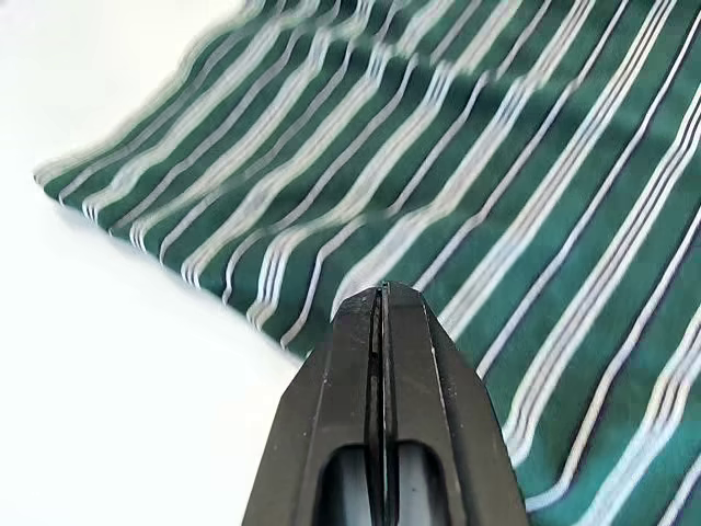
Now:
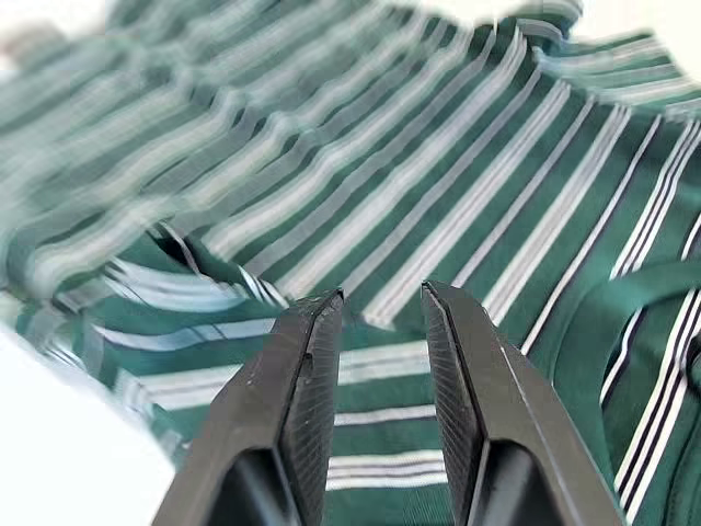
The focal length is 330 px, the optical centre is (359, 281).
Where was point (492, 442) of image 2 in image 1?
on the gripper
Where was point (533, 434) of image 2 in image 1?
on the gripper
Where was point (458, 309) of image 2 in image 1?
on the gripper
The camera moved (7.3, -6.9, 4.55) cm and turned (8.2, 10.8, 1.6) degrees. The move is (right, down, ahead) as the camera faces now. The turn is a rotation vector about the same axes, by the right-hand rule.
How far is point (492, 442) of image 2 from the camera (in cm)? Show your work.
Match in image 1: it moves with the camera, so can't triangulate
Depth ≈ 5.3 cm
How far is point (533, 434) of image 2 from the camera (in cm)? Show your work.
Match in image 1: it moves with the camera, so can't triangulate
Depth ≈ 5.2 cm
